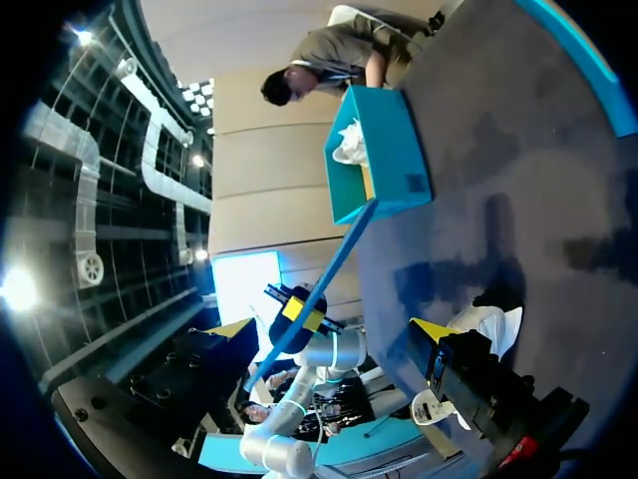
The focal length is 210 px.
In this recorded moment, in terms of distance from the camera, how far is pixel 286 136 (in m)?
2.159

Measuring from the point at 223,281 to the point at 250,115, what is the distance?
1.882 meters

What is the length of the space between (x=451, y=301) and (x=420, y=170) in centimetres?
29.2

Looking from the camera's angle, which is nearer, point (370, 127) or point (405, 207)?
point (370, 127)

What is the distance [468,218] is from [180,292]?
596.4cm

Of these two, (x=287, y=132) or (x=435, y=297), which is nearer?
(x=435, y=297)

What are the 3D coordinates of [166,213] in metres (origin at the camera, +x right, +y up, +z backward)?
(-4.035, 0.788, -3.877)

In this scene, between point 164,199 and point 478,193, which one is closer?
point 478,193

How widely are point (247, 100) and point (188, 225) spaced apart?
4.256 m

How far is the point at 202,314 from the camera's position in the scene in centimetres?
481.0

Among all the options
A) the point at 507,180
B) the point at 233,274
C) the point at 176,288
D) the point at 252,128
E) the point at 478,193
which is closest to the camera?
the point at 507,180

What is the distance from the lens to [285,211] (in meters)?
2.079

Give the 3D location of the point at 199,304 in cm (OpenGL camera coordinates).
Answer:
(-371.2, -164.9, -482.7)

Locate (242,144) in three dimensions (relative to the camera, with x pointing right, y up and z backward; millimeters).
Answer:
(-1039, 1162, -2050)

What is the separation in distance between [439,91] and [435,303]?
47.6 centimetres

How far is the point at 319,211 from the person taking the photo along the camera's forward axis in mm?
2132

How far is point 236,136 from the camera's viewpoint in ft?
6.656

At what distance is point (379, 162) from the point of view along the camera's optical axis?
1.265ft

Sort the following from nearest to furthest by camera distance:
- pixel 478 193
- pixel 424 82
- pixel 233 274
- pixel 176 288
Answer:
pixel 478 193 < pixel 424 82 < pixel 233 274 < pixel 176 288

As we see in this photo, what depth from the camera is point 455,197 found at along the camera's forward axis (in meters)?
0.347

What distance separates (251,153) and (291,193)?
682 mm

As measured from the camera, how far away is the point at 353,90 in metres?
0.383

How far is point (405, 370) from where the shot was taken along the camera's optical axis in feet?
1.995
